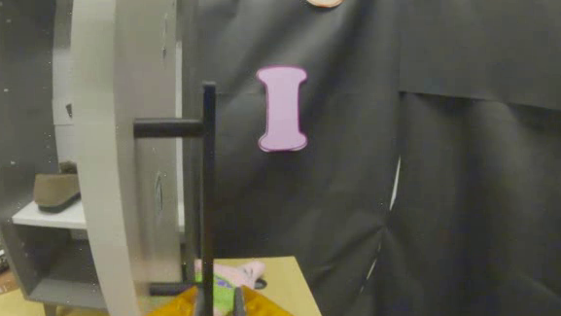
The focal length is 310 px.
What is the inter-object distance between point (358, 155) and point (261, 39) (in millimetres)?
566

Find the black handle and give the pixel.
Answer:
(207, 193)

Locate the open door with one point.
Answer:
[125, 105]

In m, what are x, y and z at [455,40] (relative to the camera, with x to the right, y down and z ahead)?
(0.575, -0.416, 0.800)

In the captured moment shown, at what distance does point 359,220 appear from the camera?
1186 mm

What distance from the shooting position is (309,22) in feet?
3.176

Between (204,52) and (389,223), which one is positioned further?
(389,223)

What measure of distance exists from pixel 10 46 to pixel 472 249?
134.0 cm

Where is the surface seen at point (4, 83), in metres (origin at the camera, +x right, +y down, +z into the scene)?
(-0.531, -0.183, 0.420)

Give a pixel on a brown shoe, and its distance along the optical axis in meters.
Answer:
(56, 191), 0.481 meters

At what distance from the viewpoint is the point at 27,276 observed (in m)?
0.480

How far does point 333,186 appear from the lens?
1.131 m

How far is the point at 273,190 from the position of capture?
1.081 meters

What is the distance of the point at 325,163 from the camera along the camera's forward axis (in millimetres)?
1101

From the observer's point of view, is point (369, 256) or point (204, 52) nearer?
point (204, 52)

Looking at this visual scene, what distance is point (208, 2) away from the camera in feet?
2.887

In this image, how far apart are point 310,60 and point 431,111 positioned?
45.2cm

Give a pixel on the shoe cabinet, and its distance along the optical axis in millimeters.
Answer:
(12, 105), 454 millimeters

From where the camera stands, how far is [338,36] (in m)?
0.986

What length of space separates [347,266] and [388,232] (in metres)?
0.242

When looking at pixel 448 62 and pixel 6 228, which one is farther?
pixel 448 62
